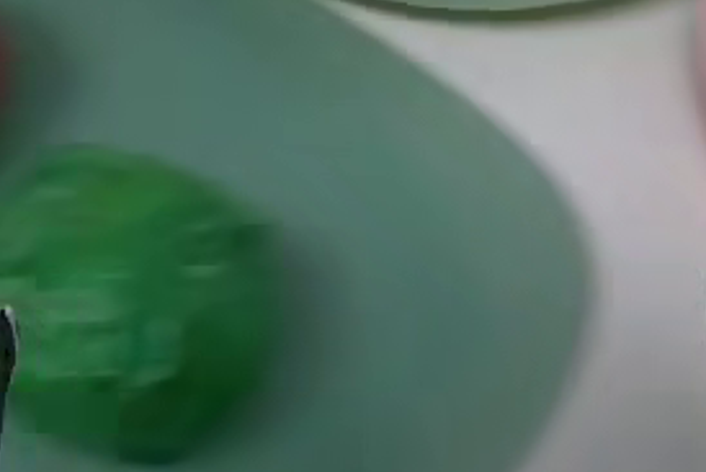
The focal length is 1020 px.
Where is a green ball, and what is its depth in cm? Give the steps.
Location: (132, 269)
Endpoints: (60, 437), (168, 166)
Apparent span = sqrt((168 - 60)^2 + (437 - 166)^2) = 292 px
True span ≈ 5.0 cm
Depth = focal length * true span / apparent span = 1020 * 5.0 / 292 = 17.5 cm
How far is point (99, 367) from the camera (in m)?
0.163
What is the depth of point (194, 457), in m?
0.200
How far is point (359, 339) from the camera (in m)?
0.216
